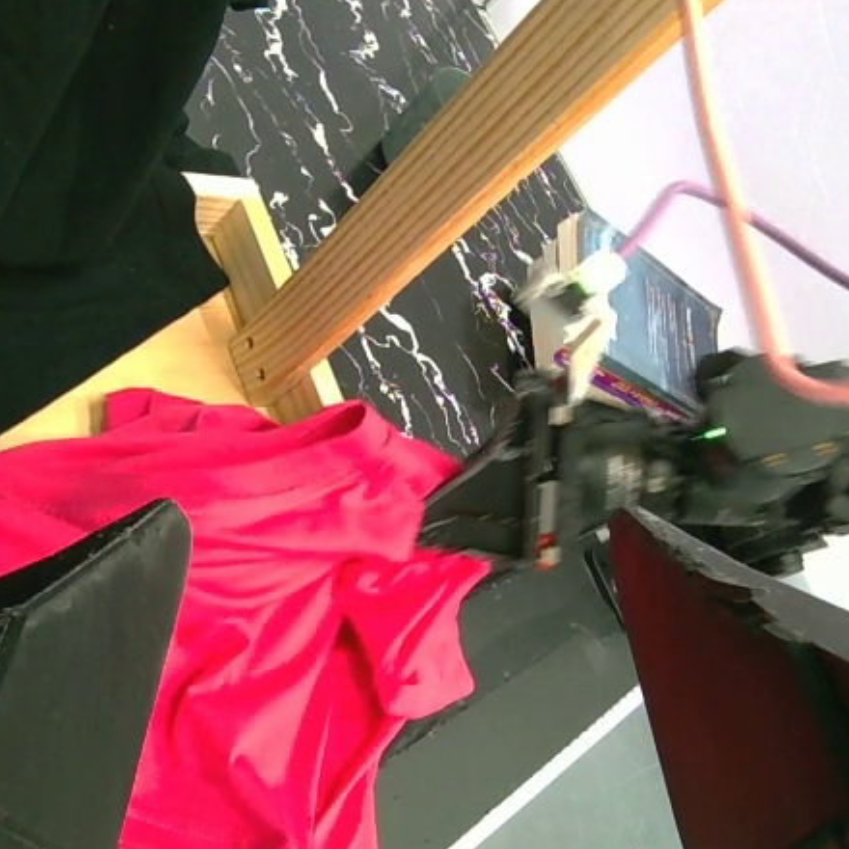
The left/right gap between the gripper fingers and the t-shirt at pixel 257,562 measures 6.9 centimeters left.
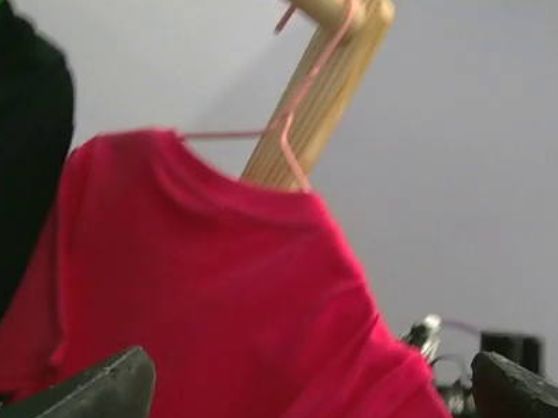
The left/right gap between the gripper fingers and the pink t-shirt at pixel 262,404 measures 3.5 centimeters left.
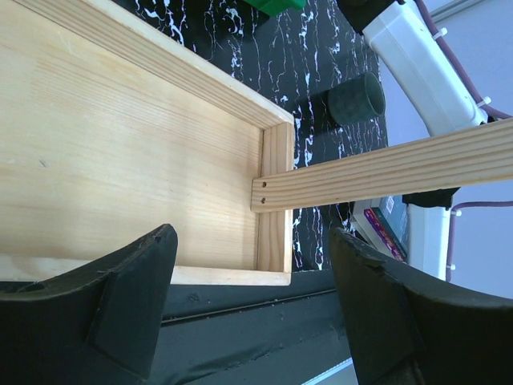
The left/right gap between the gripper fingers and the wooden tray at pixel 121,144 measures 13.3 centimeters left.
